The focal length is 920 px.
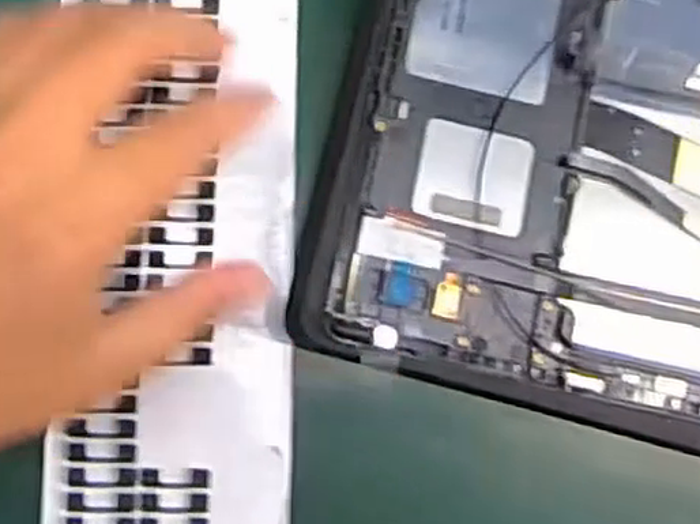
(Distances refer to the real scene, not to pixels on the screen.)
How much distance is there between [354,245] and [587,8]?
0.096 meters

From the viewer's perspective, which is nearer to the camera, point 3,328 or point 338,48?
point 3,328

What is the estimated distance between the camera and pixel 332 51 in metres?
0.278

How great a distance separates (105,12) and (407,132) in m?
0.095

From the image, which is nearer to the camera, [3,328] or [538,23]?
[3,328]

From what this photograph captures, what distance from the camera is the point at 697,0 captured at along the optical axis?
0.282 meters

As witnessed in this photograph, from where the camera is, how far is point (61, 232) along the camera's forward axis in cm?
17.8

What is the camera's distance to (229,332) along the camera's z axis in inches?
10.53

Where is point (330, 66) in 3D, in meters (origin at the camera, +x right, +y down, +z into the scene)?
(-0.006, -0.059, 0.277)

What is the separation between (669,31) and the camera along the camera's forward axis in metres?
0.280

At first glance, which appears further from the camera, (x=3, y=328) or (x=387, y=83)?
(x=387, y=83)

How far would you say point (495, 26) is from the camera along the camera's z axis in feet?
0.872

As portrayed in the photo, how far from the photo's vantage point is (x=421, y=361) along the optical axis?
10.21 inches

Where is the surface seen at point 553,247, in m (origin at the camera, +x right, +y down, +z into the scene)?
(0.055, -0.005, 0.267)

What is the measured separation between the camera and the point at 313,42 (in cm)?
27.6

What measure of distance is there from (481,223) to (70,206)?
12.3cm

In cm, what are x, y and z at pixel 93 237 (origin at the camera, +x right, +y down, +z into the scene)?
(-5.3, -0.5, 18.3)

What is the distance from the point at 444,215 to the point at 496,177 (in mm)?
19

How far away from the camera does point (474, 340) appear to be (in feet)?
0.853

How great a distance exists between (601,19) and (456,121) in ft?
0.174

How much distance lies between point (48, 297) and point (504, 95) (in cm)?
14.3
